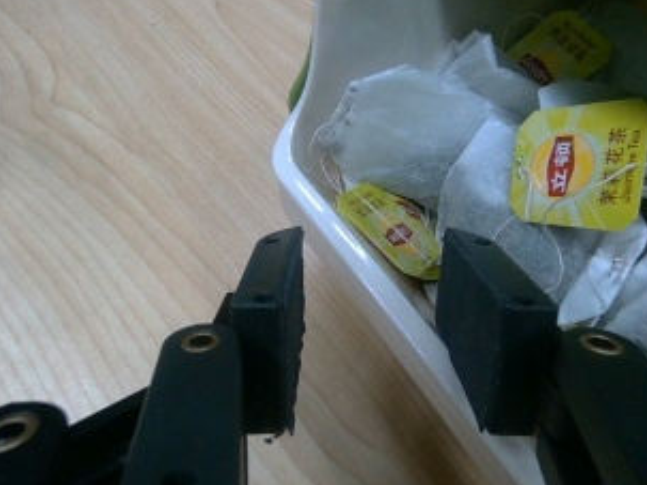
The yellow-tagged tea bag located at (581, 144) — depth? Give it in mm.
109 mm

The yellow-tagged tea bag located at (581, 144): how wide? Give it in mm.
30 mm

